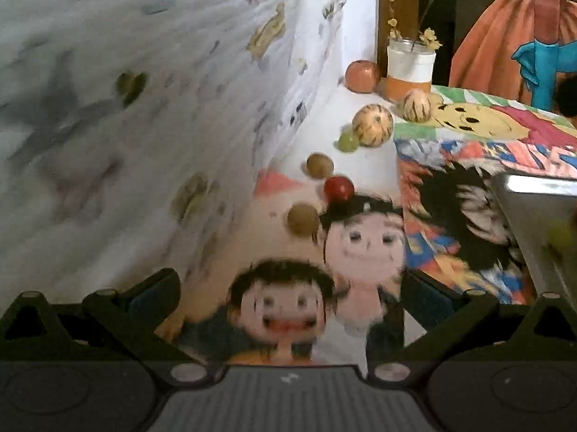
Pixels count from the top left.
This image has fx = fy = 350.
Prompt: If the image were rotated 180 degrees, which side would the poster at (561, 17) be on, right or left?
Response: left

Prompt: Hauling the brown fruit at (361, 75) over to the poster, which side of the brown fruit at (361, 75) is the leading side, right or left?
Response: right

